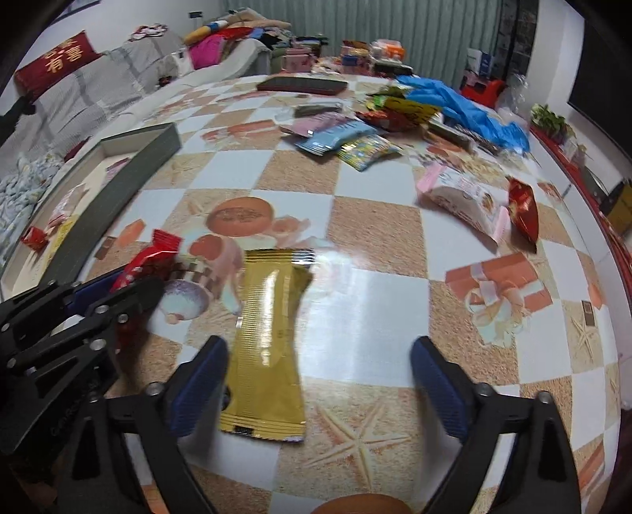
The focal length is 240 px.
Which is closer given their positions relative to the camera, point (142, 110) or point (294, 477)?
point (294, 477)

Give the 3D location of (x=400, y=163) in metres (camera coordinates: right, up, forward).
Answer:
(0.076, 0.100, 0.202)

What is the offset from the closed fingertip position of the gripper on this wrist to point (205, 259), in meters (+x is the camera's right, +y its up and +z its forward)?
(-0.074, 0.044, 0.015)

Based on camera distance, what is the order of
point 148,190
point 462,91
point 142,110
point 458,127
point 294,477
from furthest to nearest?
point 462,91 > point 142,110 > point 458,127 > point 148,190 > point 294,477

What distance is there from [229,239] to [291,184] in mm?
68

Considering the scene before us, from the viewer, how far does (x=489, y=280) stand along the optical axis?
0.437 ft

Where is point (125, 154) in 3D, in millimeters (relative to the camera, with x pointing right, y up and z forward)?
(-292, 175, 249)

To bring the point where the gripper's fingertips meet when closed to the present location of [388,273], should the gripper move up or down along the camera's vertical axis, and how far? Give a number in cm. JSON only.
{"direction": "up", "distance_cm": 3.5}

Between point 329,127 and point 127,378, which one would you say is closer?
point 127,378

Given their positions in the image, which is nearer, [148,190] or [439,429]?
[439,429]

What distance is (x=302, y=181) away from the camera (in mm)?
184

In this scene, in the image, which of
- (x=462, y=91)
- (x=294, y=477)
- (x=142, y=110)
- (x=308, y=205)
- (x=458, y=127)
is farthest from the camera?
(x=462, y=91)

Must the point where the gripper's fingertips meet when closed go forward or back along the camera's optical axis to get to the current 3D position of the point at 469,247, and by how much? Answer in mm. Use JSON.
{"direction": "forward", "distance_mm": 19}

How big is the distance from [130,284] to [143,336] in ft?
0.109

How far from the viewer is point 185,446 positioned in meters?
0.084

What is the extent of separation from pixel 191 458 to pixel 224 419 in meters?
0.033

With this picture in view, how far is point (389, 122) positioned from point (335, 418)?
27.2cm

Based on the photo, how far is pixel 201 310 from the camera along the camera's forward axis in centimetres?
12.6

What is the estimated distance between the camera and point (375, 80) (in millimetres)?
372

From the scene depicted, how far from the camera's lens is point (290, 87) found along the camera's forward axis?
329mm

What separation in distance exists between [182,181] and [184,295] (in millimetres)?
128

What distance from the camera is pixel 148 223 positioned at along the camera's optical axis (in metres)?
0.165

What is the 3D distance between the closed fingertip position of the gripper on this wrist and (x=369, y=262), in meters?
0.052

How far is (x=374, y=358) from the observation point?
0.367ft

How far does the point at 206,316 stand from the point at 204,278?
2.5 centimetres

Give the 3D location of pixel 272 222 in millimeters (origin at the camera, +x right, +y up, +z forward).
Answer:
(-31, 32, 159)

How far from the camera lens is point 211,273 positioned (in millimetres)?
138
